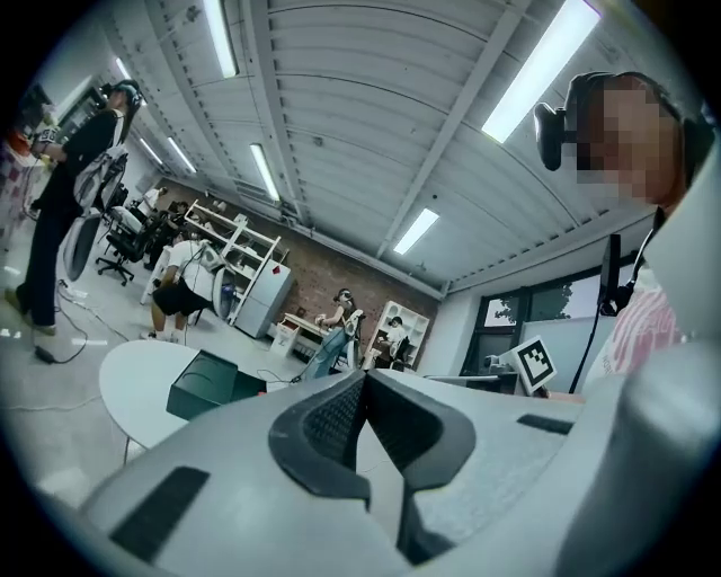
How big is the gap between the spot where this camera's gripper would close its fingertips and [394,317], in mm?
3648

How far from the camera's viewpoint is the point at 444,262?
3.27 m

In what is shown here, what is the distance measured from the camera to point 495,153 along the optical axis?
1.15 meters

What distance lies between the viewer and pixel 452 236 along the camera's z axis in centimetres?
252.1

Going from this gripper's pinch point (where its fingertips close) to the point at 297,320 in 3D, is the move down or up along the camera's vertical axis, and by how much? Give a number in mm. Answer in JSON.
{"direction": "down", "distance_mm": 633}

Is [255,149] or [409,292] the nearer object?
[255,149]

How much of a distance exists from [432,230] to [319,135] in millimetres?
2177

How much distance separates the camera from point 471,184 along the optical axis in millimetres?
1591

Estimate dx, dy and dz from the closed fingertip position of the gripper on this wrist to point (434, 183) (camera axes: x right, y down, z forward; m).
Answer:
(0.868, -1.323, 1.715)

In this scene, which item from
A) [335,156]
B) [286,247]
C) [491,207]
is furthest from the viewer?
[286,247]

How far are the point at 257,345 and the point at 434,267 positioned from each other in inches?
155.56

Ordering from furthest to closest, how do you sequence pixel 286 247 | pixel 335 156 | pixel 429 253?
pixel 286 247
pixel 429 253
pixel 335 156

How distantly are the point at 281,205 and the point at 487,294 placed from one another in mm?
4981

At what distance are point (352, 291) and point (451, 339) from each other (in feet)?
7.83

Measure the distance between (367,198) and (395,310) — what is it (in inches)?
92.59

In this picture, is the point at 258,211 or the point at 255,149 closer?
the point at 255,149

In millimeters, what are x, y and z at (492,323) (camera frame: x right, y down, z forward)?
(2413, 708, 2687)

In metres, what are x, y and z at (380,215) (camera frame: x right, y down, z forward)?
(0.302, -1.244, 2.877)

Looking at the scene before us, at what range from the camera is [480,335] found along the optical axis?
9.340 feet

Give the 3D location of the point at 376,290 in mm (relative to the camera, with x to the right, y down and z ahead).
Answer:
(326, 99, 4025)

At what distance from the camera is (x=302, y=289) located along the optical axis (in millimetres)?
3790

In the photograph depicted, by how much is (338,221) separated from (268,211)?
1907 mm

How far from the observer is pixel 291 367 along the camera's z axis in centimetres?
262.5

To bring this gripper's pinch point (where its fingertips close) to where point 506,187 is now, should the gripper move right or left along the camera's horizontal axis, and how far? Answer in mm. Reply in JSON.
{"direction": "right", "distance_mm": 1561}

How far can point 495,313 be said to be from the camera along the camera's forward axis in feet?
8.95

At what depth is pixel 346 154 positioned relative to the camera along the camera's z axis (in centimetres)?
193.4
